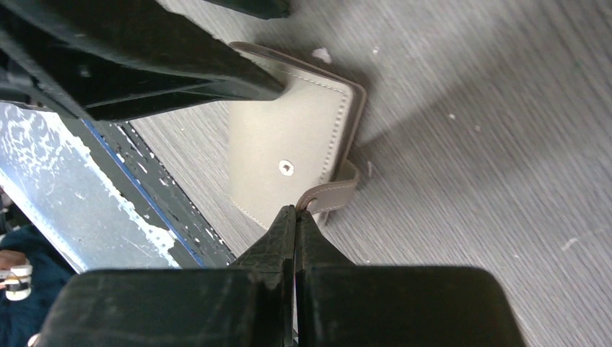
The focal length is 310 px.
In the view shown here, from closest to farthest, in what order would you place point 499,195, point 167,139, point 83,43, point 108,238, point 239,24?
point 83,43 < point 499,195 < point 239,24 < point 167,139 < point 108,238

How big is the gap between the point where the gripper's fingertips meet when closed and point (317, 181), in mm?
21

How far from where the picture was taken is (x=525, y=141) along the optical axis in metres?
0.13

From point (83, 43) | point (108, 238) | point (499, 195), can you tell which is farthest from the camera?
point (108, 238)

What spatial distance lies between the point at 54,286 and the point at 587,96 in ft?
3.67

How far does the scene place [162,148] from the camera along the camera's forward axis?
0.881ft

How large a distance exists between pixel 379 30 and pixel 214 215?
20.6 cm

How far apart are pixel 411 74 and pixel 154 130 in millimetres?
212

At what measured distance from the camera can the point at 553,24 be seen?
0.11m

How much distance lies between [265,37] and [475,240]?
0.15 metres

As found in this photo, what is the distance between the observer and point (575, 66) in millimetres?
108

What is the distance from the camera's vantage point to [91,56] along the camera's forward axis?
0.10 m

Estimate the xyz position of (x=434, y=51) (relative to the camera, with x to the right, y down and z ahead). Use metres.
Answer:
(0.055, -0.052, 0.129)

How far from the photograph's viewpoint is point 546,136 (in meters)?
0.12

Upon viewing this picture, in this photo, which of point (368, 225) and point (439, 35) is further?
point (368, 225)

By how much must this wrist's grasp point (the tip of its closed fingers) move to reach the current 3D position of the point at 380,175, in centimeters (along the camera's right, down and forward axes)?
(4.6, -1.9, 2.1)

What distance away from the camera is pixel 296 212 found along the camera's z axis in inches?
5.41

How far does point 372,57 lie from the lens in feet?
0.47

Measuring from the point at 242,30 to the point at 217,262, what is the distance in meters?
0.23

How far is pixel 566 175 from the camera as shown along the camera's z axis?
0.413 feet

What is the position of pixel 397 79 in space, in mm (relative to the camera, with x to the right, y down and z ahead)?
(43, -45, 141)

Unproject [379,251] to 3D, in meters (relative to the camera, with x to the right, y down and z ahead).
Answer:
(0.049, 0.047, 0.198)

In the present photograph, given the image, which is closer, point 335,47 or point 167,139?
point 335,47

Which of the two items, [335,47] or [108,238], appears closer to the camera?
[335,47]

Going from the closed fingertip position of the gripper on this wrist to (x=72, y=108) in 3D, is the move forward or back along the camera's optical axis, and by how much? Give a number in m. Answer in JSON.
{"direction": "back", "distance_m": 0.041}

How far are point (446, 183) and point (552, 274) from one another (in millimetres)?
66

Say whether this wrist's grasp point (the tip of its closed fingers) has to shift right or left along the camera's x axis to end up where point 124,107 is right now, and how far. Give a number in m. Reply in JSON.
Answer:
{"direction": "left", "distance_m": 0.068}
